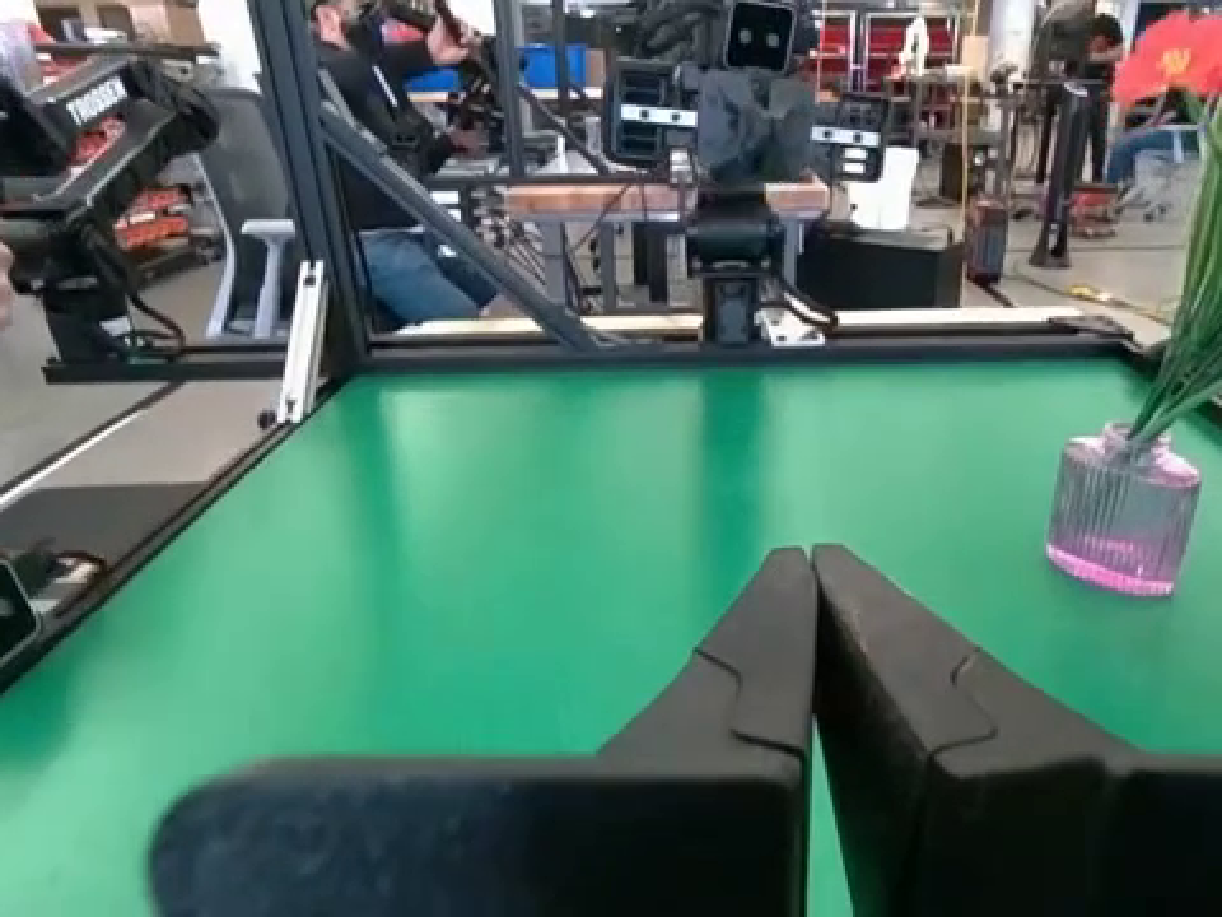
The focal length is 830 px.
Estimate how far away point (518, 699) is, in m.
0.36
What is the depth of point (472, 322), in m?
0.87
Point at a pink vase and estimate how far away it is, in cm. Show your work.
Pixel: (1129, 485)
Edge pixels: (1105, 586), (1136, 447)
Apparent size = √((1136 - 1105)² + (586 - 447)²) = 142 px
Real size ≈ 7.5 cm
Distance from the camera = focal length · real size / apparent size = 830 · 7.5 / 142 = 43.8 cm
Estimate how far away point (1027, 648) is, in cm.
39.1
